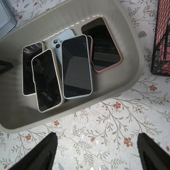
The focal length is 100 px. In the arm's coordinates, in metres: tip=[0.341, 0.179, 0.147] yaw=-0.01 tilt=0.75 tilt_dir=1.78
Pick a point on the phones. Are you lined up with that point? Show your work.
Phones: at (76, 66)
Spot straight below the gripper: (110, 122)
Gap right in the picture ≈ -0.080 m
Gap up in the picture ≈ 0.126 m
Picture right, in the arm's axes = (cos(yaw), sin(yaw)) = (cos(-0.01), sin(-0.01)) = (1.000, -0.010)
Picture up, in the arm's axes = (-sin(yaw), cos(yaw)) = (0.010, 1.000)
Move = gap right × picture right + gap up × picture up = -0.080 × (1.000, -0.010) + 0.126 × (0.010, 1.000) = (-0.079, 0.127) m
New position = tip + move = (0.341, 0.179) + (-0.079, 0.127) = (0.262, 0.306) m
Distance to move = √((-0.079)² + 0.127²) = 0.150 m
Lined up (within 0.02 m)? 0.150 ≥ 0.02, so no
